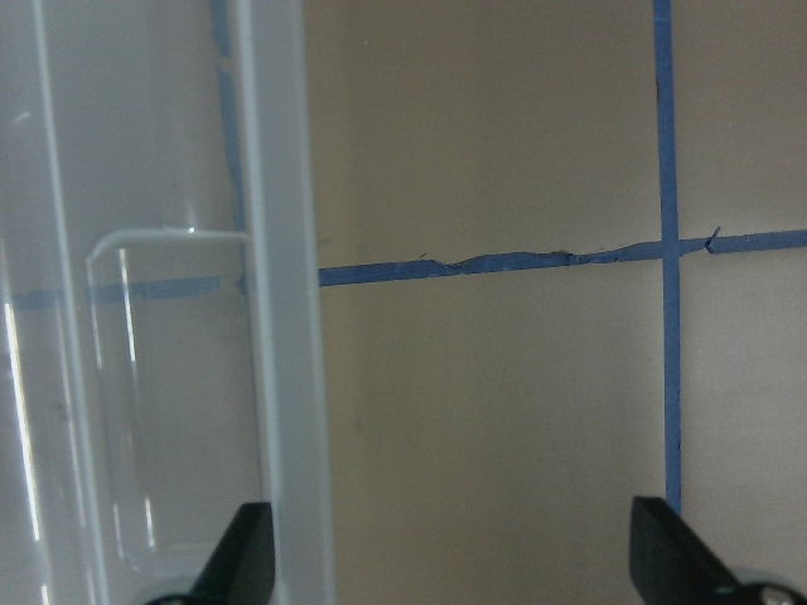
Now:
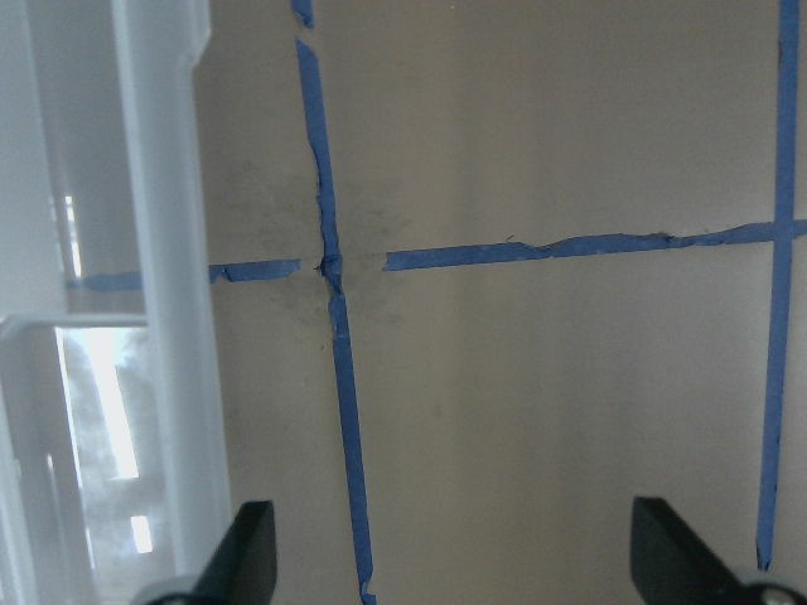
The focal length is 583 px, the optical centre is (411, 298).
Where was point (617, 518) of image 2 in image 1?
[533, 529]
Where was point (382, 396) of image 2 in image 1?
[302, 412]
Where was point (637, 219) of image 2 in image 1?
[539, 239]
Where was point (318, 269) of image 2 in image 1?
[237, 286]
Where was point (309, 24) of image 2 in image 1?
[229, 54]
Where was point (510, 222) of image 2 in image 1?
[422, 241]
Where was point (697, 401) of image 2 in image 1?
[603, 410]
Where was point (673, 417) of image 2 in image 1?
[582, 426]
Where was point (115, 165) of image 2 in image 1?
[33, 184]
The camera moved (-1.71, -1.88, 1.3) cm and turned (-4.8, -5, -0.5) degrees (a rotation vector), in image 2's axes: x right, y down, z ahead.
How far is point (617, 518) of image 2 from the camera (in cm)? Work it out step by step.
Same point in image 1: (533, 529)
Lens distortion: small
Without the rotation = (533, 529) rotated by (4.8, 5, 0.5) degrees = (581, 480)
Shift in y = 480 − 518 = -38 px
Pixels from centre = 480 − 298 = 182 px
Depth = (focal length × move down − pixels from centre × move ahead) / shift = (583 × (-1.88) − 182 × 1.3) / (-38) = (-1096.04 − 236.6) / (-38) = -1332.64 / (-38) = 35.1 cm
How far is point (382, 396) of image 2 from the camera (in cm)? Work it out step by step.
Same point in image 1: (302, 412)
Lens distortion: small
Without the rotation = (302, 412) rotated by (4.8, 5, 0.5) degrees = (354, 360)
Shift in y = 360 − 396 = -36 px
Pixels from centre = 360 − 298 = 62 px
Depth = (focal length × move down − pixels from centre × move ahead) / shift = (583 × (-1.88) − 62 × 1.3) / (-36) = (-1096.04 − 80.6) / (-36) = -1176.64 / (-36) = 32.7 cm
